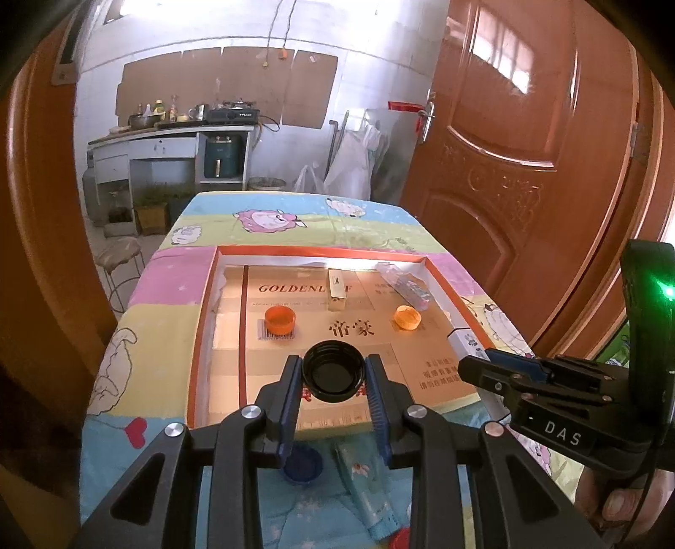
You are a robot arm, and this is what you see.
[request] How far from the camera would you say the tray at (202, 321) is? Use centimeters. Just the number.
[reply] 20.8
[request] So how far away from us is the black cap at (333, 371) in this picture? Use centimeters. Just the number.
[reply] 12.2
[request] Do you think pixel (469, 218) or pixel (245, 325) is closer to the camera?
[reply] pixel (245, 325)
[request] Under 30 centimetres from the camera, pixel (213, 296)? Reply YES or NO.
[reply] YES.
[request] What's farther from the viewpoint: pixel (204, 497) or pixel (423, 314)?
[reply] pixel (423, 314)
[request] From where the camera sits, does pixel (182, 191) lie nearer than pixel (223, 259)? Reply YES or NO.
[reply] NO.
